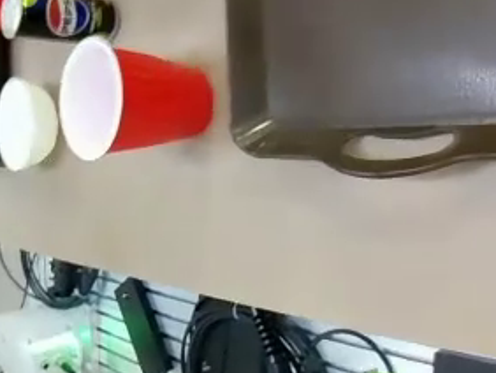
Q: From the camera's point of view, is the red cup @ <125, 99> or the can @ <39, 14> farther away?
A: The can.
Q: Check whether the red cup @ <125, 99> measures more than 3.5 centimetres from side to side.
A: Yes.
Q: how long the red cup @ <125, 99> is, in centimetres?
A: Approx. 12.7 centimetres.
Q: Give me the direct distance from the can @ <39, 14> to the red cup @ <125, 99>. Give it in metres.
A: Approx. 0.193 metres.
